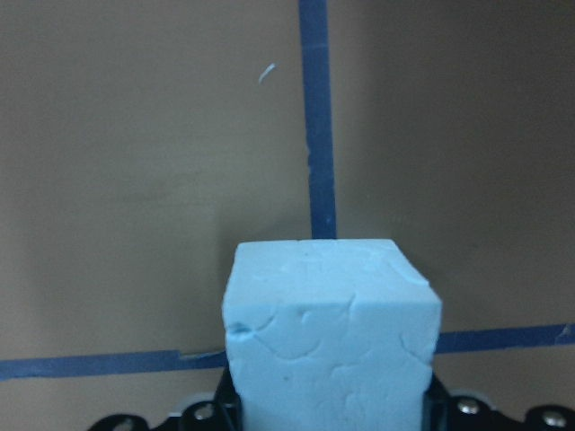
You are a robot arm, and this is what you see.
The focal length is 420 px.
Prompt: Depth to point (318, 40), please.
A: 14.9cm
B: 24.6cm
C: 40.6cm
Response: A

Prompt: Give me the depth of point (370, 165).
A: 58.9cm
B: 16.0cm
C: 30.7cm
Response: B

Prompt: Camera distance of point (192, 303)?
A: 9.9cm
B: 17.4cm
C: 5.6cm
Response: B

